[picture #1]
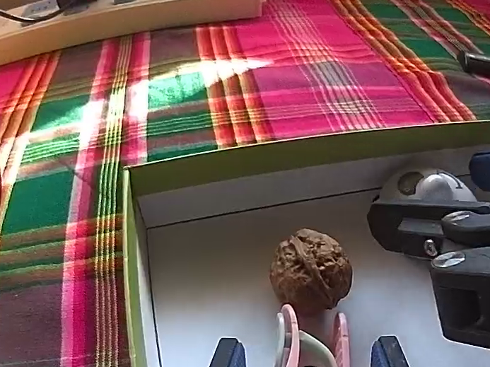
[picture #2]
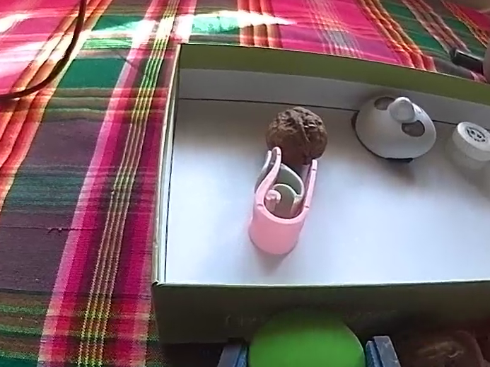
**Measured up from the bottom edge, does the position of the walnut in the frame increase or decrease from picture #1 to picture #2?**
Increase.

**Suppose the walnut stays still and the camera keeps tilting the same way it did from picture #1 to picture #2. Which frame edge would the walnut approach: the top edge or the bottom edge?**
The top edge.

